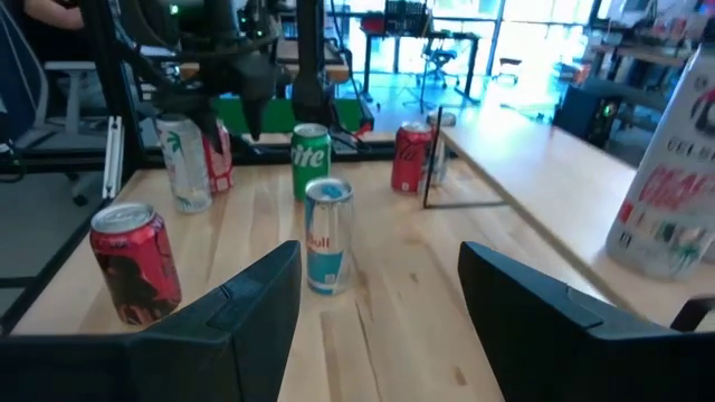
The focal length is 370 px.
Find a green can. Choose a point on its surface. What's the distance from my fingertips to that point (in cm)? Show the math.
Where the fingertips would meet: at (392, 261), depth: about 10.9 cm
Green can: at (311, 135), depth: about 57.4 cm
Forward = object depth - fingertip depth = 57.4 - 10.9 = 46.5 cm
Right of the fingertips: about -8.3 cm
Down from the fingertips: about -11.8 cm
Distance = sqrt(forward^2 + right^2 + down^2) = sqrt(46.5^2 + (-8.3)^2 + (-11.8)^2) = 48.7 cm
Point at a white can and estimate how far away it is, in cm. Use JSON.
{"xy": [661, 235], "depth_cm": 25.2}
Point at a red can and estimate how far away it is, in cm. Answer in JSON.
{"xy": [127, 235], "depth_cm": 33.6}
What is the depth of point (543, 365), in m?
0.07
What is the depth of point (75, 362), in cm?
3.5
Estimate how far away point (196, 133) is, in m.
0.54
